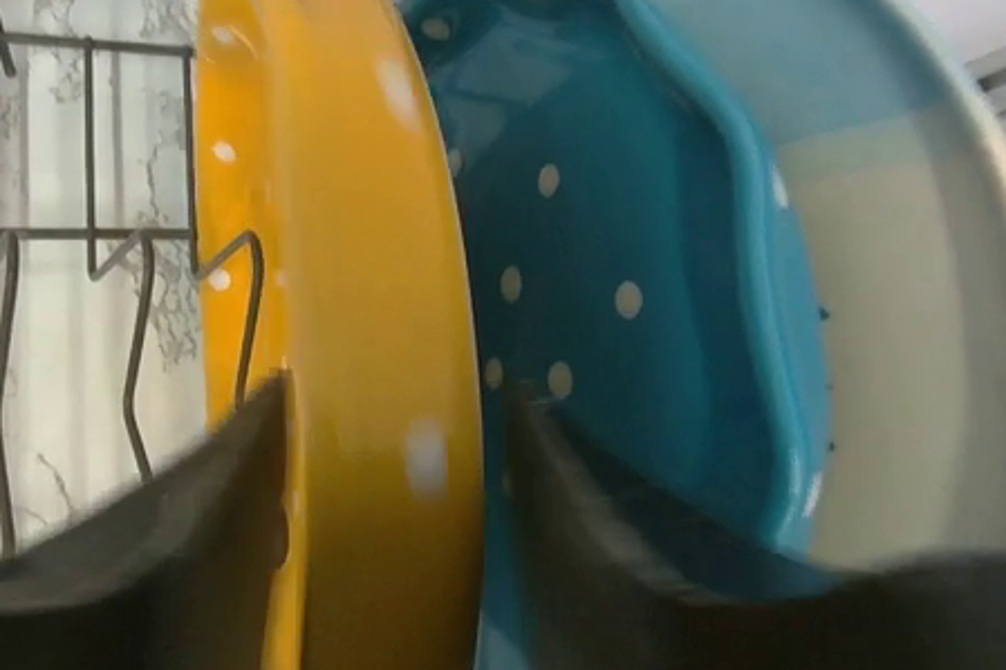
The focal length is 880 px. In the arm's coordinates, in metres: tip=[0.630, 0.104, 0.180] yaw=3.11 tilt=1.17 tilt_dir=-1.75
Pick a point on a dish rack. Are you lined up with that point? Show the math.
Dish rack: at (151, 236)
Where the gripper would land if it went straight down: (396, 399)
Gap right in the image ~ -0.035 m
Gap up in the image ~ 0.072 m
Image right, in the arm's axes = (cos(yaw), sin(yaw)) = (cos(3.11), sin(3.11)) = (-1.000, 0.032)
Image up, in the arm's axes = (-sin(yaw), cos(yaw)) = (-0.032, -1.000)
Move = gap right * image right + gap up * image up = -0.035 * (-1.000, 0.032) + 0.072 * (-0.032, -1.000) = (0.033, -0.073) m
Target = tip + move = (0.630, 0.104) + (0.033, -0.073) = (0.663, 0.031) m
Distance to move = sqrt(0.033**2 + (-0.073)**2) = 0.080 m
Lined up (within 0.02 m)? 0.080 >= 0.02, so no
